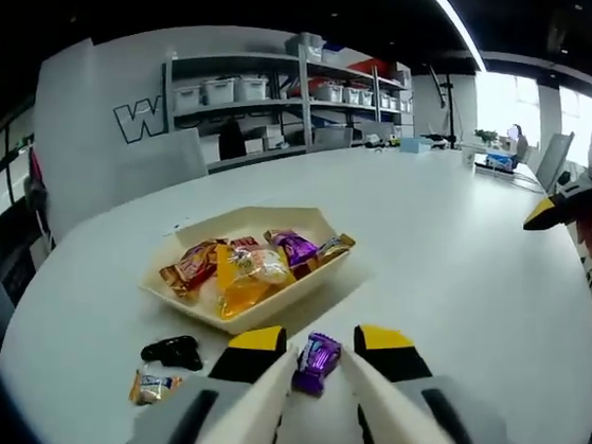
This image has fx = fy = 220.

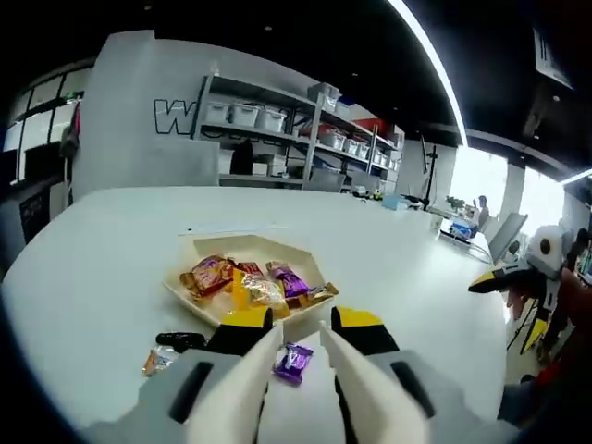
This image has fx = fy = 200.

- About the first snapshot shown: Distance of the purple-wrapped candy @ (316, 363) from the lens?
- About 0.11 metres.
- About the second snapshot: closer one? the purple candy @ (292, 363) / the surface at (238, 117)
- The closer one is the purple candy @ (292, 363).
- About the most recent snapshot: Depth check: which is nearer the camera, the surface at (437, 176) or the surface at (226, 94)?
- The surface at (226, 94) is in front.
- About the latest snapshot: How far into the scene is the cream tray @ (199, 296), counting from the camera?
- 0.18 metres, roughly.
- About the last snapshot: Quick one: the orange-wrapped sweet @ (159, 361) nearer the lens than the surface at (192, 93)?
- Yep
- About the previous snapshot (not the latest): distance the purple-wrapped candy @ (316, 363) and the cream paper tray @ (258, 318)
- I get 0.05 metres.
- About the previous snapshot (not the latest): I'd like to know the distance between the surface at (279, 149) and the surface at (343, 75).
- 1.73 metres or so.
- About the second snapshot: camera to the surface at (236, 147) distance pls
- Roughly 2.38 metres from the viewpoint.
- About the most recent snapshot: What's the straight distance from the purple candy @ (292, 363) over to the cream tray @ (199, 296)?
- Best guess: 0.12 metres.
